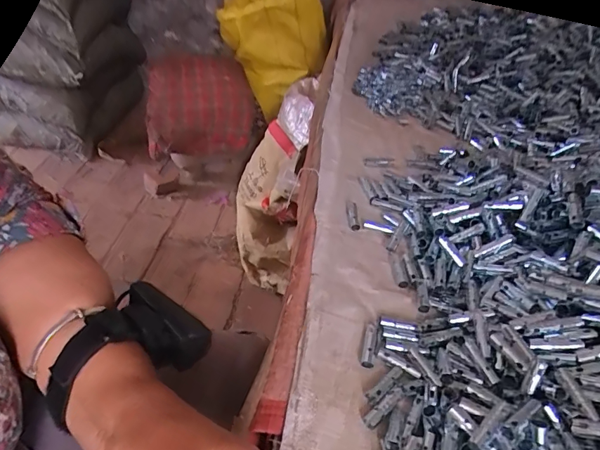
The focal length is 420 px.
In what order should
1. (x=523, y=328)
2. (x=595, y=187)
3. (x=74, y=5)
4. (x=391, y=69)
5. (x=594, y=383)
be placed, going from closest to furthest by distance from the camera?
(x=594, y=383), (x=523, y=328), (x=595, y=187), (x=391, y=69), (x=74, y=5)

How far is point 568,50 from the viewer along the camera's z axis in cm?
72.6

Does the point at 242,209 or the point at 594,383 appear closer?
the point at 594,383

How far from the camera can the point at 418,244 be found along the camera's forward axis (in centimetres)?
46.0

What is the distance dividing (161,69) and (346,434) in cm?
94.7

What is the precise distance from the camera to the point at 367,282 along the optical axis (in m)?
0.424

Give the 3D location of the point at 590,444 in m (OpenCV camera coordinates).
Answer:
(0.195, 0.147, 0.285)

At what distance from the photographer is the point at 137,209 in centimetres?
108.5

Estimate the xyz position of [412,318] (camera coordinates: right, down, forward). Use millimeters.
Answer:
(105, 87, 397)

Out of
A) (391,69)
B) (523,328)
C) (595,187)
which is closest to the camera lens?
(523,328)

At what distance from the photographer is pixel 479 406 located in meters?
0.308

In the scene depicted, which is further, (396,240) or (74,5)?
(74,5)

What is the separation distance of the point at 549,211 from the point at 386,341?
220 mm

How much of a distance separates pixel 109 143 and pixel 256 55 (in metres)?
0.496

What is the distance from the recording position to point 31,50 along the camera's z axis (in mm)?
968

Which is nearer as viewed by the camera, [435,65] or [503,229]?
[503,229]

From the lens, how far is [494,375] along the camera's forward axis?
338mm

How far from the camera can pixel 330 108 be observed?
2.183 feet

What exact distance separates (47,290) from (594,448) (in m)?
0.378

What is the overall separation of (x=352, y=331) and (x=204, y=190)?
847mm

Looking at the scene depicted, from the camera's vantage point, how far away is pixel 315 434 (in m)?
0.314

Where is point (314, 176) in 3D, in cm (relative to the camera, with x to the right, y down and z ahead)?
(1.8, -6.0, 53.0)

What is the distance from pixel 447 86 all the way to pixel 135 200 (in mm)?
831
